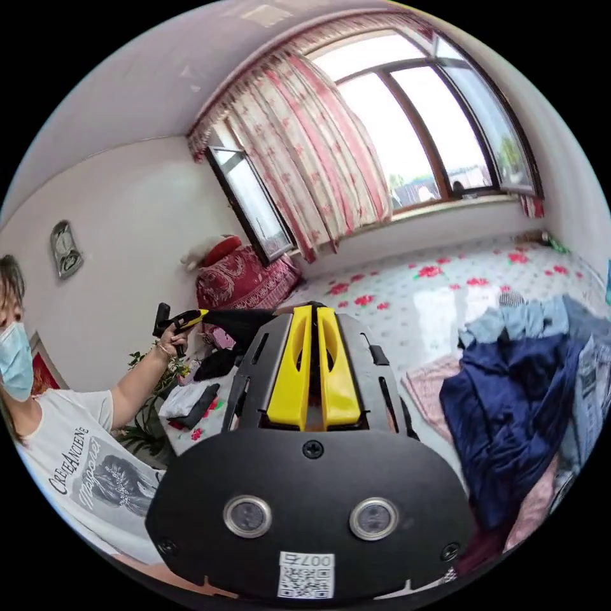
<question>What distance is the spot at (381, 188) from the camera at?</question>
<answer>1.41 meters</answer>
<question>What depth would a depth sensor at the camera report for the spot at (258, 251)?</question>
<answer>1.90 meters</answer>
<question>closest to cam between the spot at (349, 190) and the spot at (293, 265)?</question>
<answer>the spot at (349, 190)</answer>
